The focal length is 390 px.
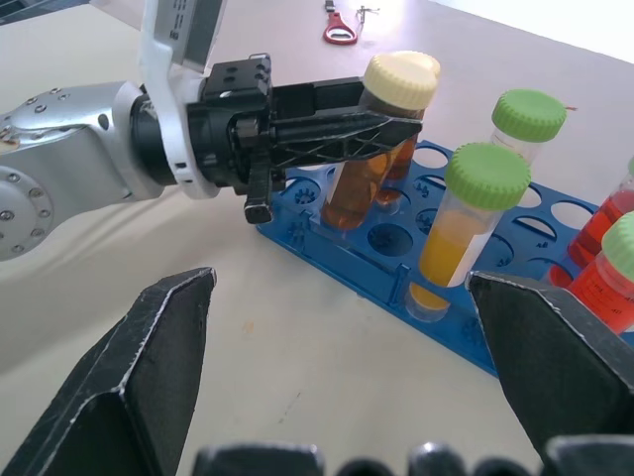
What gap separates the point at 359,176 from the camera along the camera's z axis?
0.733 ft

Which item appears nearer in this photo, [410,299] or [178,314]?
[178,314]

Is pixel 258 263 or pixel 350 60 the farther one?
pixel 350 60

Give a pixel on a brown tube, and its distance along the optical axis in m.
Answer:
(355,189), 0.232 m

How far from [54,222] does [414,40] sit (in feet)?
1.73

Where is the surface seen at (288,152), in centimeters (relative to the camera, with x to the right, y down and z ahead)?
(-1.1, -4.4, 19.7)

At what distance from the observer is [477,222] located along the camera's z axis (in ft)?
0.58

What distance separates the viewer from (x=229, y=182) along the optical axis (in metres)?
0.21

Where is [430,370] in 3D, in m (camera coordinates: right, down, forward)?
(0.073, 0.081, 0.235)

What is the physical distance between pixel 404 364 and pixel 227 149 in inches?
6.42

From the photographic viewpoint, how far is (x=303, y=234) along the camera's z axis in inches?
10.59

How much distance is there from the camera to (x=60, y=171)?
0.19 meters

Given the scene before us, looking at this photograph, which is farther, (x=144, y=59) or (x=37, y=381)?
(x=37, y=381)

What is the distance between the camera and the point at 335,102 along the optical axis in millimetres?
227

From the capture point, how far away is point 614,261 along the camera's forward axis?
0.16 metres

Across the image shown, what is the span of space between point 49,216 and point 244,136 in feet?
0.35

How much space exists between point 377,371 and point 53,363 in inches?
7.53

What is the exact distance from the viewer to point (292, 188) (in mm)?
269
